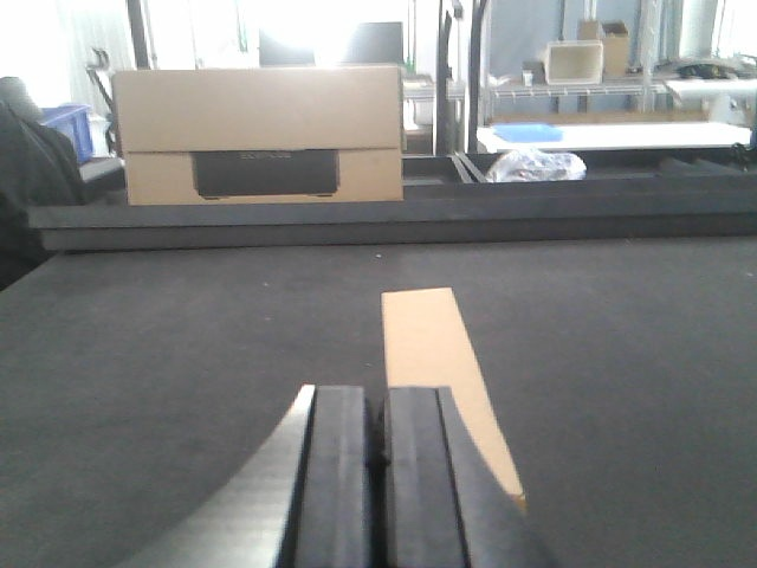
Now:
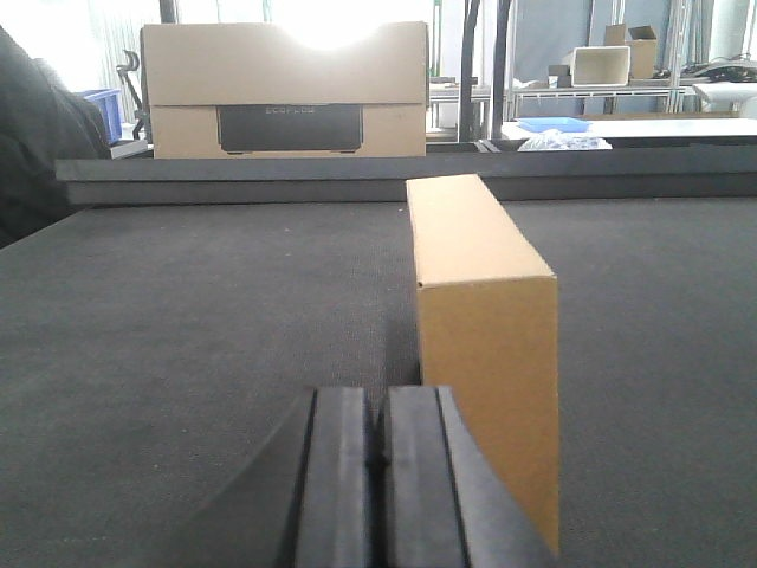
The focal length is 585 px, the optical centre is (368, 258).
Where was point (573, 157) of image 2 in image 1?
[546, 197]
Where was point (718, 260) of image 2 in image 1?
[685, 322]
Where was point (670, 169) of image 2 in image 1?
[639, 211]
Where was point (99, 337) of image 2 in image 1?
[81, 435]
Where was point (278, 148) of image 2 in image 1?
[255, 192]
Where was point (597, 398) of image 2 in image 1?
[570, 508]
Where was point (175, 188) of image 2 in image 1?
[151, 234]
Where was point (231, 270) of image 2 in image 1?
[210, 340]
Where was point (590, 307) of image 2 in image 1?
[563, 386]
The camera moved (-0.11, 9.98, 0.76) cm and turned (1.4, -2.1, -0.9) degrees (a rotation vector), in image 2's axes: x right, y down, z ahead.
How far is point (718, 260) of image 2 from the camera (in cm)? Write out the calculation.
Match in image 1: (685, 322)
Lens distortion: small
Corrected for the turn = (685, 322) rotated by (-1.4, 2.1, 0.9) degrees = (713, 343)
Disparity in y = 343 − 260 = 83 px
Pixels from centre = 343 − 258 = 85 px
Depth = (focal length × move down − pixels from centre × move ahead) / disparity = (585 × 9.98 − 85 × 0.76) / 83 = (5838.3 − 64.6) / 83 = 5773.7 / 83 = 69.6 cm
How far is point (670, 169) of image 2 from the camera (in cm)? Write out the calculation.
Match in image 1: (639, 211)
Lens distortion: small
Corrected for the turn = (639, 211) rotated by (-1.4, 2.1, 0.9) degrees = (666, 229)
Disparity in y = 229 − 169 = 60 px
Pixels from centre = 229 − 258 = -29 px
Depth = (focal length × move down − pixels from centre × move ahead) / disparity = (585 × 9.98 − (-29) × 0.76) / 60 = (5838.3 − (-22.04)) / 60 = 5860.34 / 60 = 97.7 cm
